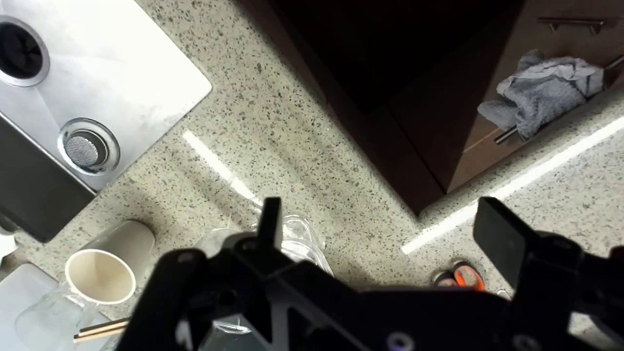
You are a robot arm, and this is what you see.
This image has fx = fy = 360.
Along the camera's viewing axis, the sink at x=122, y=64 is 56.0 centimeters out.
The estimated depth of the surface at x=36, y=234 from the camera is 55.3 centimeters.
From the look of it, the surface at x=15, y=149 is 61.3 centimeters from the camera.
The distance separating the sink at x=122, y=64 and the surface at x=15, y=149 is roughly 25.4 centimeters.
Of the surface at x=314, y=206 and the surface at x=243, y=335, the one sitting further away is the surface at x=243, y=335.
The depth at the surface at x=315, y=102 is 45.9 centimeters.
The camera is separated from the surface at x=568, y=63 by 50.5 centimeters.
The camera sees the surface at x=181, y=142 at a depth of 48.4 centimeters.
